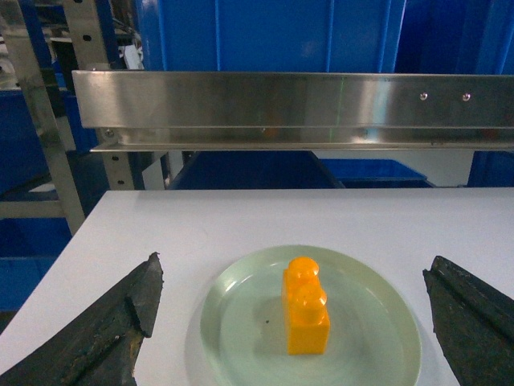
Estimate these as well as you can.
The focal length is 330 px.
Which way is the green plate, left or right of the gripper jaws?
To center on the green plate, the arm must translate right.
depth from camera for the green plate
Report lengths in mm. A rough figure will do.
The green plate has a depth from the camera of 265 millimeters.
